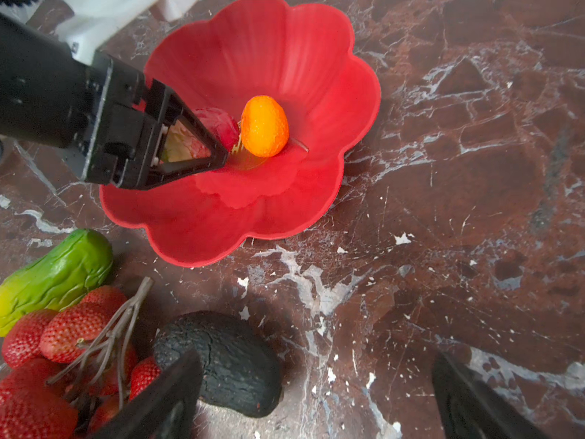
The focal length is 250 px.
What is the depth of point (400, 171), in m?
0.218
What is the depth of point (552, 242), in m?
0.179
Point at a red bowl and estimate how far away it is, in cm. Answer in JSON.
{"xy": [268, 48], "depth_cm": 26.1}
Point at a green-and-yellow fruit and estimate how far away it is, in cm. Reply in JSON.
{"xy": [51, 284], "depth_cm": 20.9}
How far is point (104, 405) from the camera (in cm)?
17.7
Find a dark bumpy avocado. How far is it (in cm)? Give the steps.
Position in the image: (241, 385)
Edge pixels: (172, 321), (278, 402)
Span in the image = √((278 - 172)² + (402 - 321)²) = 133 px
Physical span ≈ 8.7 cm
Depth = focal length · physical span / span in the image = 250 · 8.7 / 133 = 16.4 cm
